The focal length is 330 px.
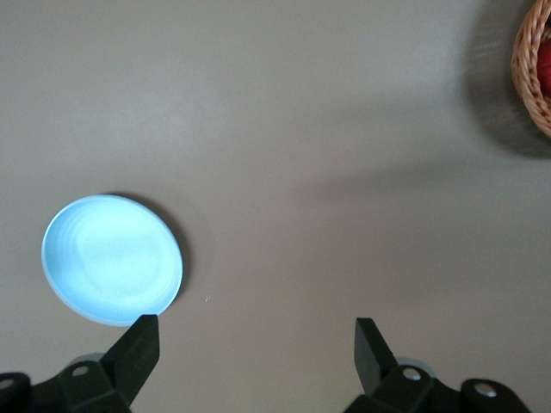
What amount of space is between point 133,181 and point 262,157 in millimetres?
183

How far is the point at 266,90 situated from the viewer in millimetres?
428

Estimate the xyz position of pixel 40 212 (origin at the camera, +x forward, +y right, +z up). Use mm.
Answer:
(477, -343, -3)

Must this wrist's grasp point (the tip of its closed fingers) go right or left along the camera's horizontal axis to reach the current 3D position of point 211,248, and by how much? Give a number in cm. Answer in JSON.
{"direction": "left", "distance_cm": 8.7}

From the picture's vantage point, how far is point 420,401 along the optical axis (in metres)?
0.093

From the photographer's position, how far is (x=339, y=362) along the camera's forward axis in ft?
1.773

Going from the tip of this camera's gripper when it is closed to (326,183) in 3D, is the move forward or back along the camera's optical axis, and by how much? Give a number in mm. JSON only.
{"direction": "forward", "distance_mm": 296}

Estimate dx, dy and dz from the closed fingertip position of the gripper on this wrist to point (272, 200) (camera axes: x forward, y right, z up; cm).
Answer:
(30.3, 0.2, 7.6)

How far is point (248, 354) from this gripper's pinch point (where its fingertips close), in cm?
41.4

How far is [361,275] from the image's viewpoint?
0.497 m

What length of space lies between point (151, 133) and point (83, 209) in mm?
145

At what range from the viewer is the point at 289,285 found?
50.3 centimetres

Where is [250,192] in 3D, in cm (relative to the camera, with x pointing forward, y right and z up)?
(46.5, -3.9, 2.5)

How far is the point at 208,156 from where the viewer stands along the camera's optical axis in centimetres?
45.2

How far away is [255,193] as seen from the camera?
465 millimetres

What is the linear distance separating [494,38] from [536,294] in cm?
37.4

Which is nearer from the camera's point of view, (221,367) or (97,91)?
(97,91)

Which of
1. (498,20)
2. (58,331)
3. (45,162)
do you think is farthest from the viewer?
(58,331)

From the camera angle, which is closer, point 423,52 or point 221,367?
point 423,52

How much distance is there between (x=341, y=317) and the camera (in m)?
0.517

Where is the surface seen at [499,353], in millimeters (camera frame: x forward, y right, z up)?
(530, 355, -229)

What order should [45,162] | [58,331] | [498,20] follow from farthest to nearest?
[58,331], [45,162], [498,20]

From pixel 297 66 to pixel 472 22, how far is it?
0.716 ft

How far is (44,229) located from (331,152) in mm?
428

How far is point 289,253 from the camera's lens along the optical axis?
48.9 cm

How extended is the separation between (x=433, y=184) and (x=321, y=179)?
15.5 centimetres
